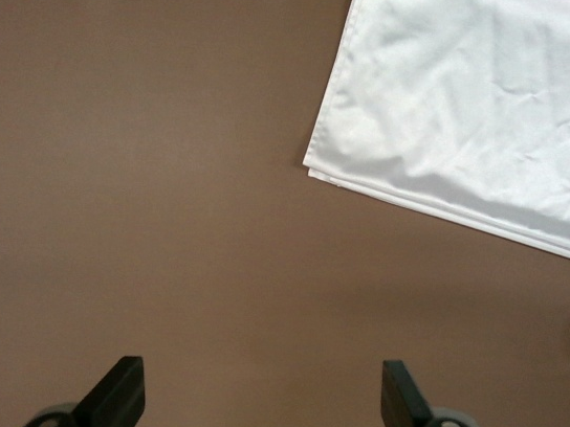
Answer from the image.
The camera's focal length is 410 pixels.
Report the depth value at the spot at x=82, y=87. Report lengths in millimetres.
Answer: 595 mm
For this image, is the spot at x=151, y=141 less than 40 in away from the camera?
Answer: Yep
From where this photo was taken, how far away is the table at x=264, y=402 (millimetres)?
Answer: 623 mm
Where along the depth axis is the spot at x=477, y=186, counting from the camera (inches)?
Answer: 23.2 in
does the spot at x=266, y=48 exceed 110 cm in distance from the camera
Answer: Nope
